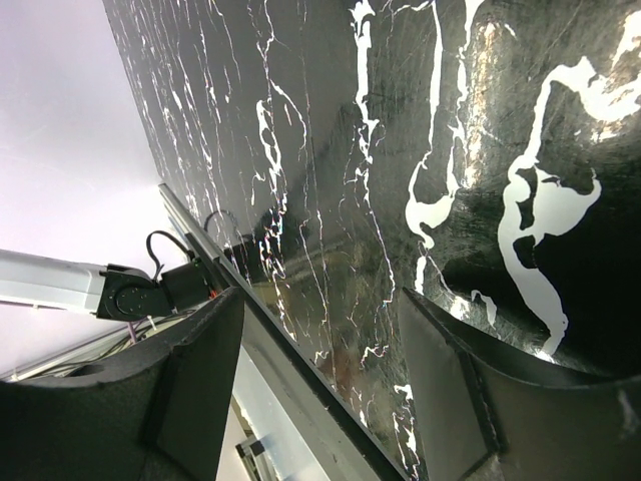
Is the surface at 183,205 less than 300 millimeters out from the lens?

no

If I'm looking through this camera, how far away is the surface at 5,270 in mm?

roughly 441 millimeters

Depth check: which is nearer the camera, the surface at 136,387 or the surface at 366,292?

the surface at 136,387

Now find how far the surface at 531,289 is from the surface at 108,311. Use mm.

roughly 504 millimeters

